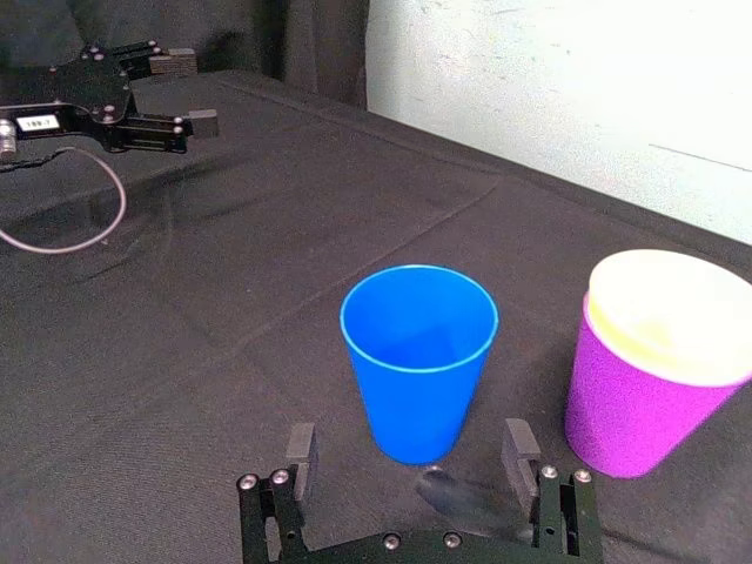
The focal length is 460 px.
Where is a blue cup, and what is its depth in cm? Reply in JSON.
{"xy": [418, 323], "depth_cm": 22.9}
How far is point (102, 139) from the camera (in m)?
0.308
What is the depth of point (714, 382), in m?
0.155
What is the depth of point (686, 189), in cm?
60.0
